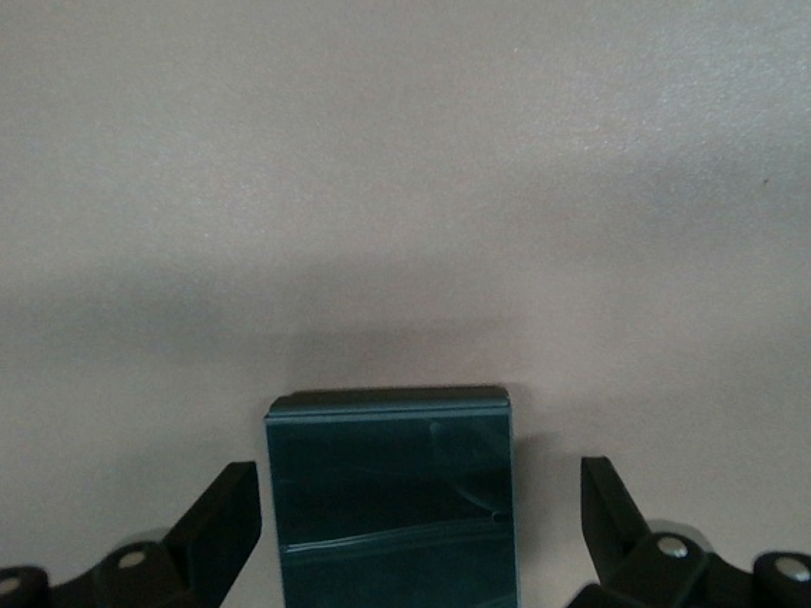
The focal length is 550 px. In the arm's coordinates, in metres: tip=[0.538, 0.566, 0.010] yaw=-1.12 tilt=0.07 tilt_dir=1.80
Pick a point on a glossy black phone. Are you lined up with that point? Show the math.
Glossy black phone: pixel (389, 495)
Going straight down, the gripper lands at: (420, 469)
Offset right in the picture ≈ -0.007 m
Offset up in the picture ≈ -0.001 m
Picture right, in the arm's axes = (cos(yaw), sin(yaw)) = (cos(-1.12), sin(-1.12)) = (0.436, -0.900)
Picture up, in the arm's axes = (-sin(yaw), cos(yaw)) = (0.900, 0.436)
Move = offset right · picture right + offset up · picture up = -0.007 · (0.436, -0.900) + (-0.001) · (0.900, 0.436) = (-0.004, 0.006) m
New position = tip + move = (0.538, 0.566) + (-0.004, 0.006) = (0.534, 0.572) m
Length of the move = √((-0.004)² + 0.006²) = 0.007 m
Lined up (within 0.02 m)? 0.007 < 0.02, so yes
